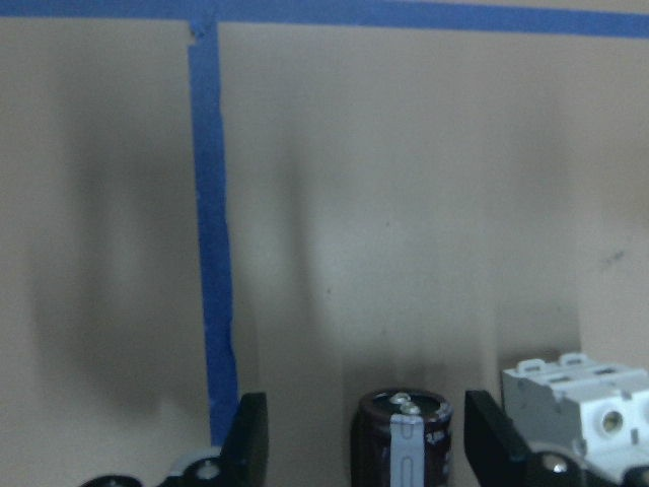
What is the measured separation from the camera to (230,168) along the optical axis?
15.9 centimetres

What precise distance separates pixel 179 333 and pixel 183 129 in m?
0.068

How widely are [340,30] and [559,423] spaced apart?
14.9 cm

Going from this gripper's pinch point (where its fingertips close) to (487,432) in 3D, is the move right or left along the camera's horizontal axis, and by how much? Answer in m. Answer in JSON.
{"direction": "right", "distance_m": 0.033}

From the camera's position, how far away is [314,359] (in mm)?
165

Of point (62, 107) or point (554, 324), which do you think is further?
point (554, 324)

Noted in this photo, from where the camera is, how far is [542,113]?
0.181 m

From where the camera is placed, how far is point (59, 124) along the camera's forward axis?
0.149 meters

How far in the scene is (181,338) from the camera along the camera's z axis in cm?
15.6

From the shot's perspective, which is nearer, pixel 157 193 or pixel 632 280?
pixel 157 193

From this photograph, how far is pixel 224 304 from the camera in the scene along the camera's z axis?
0.522 feet

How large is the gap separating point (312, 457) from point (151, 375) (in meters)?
0.063

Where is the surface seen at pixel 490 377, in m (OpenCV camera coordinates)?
(0.061, 0.051, 0.178)

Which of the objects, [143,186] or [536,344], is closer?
[143,186]

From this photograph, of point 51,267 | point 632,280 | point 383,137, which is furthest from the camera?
point 632,280

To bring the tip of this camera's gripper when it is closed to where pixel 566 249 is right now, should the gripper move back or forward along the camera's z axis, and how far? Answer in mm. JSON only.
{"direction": "forward", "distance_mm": 23}

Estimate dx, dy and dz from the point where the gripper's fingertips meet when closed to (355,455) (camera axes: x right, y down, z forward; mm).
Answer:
(-3, 16, 3)

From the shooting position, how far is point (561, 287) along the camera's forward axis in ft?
0.601

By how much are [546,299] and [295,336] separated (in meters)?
0.098

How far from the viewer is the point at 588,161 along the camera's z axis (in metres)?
0.185

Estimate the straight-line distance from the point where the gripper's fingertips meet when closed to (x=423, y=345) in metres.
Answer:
0.033

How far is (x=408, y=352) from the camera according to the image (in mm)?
172

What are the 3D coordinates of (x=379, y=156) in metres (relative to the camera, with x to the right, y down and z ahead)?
(0.018, -0.031, 0.169)

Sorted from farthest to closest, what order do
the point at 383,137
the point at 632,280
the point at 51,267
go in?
the point at 632,280 → the point at 383,137 → the point at 51,267

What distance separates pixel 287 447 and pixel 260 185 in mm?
92

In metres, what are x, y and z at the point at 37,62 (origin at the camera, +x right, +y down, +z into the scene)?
(-0.092, -0.057, 0.147)

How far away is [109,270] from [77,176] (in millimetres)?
32
